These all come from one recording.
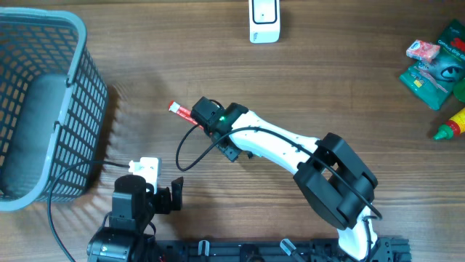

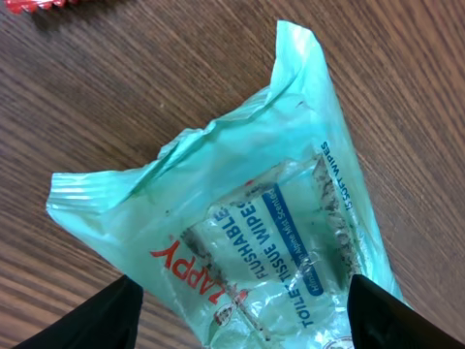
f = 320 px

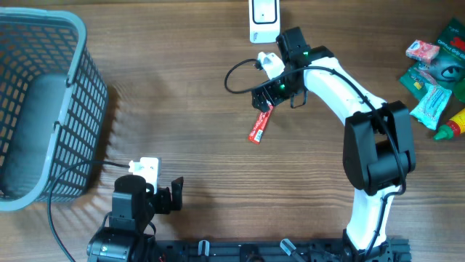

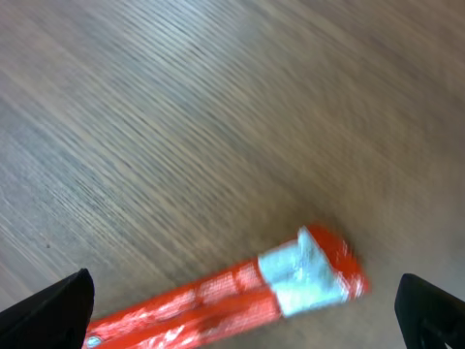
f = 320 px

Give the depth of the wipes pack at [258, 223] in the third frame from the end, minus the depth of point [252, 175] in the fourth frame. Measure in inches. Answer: -1.9 in
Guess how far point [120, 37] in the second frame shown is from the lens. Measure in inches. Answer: 3.3 in
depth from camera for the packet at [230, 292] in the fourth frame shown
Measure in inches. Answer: 5.5 in
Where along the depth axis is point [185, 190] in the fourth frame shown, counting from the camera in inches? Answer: 5.6 in
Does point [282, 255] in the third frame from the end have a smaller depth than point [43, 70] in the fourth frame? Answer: yes
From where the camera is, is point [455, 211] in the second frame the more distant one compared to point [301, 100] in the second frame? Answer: yes
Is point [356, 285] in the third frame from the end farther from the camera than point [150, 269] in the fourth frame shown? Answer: no
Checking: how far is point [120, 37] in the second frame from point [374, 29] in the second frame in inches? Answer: 3.0 in
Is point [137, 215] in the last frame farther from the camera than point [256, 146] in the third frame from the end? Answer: yes
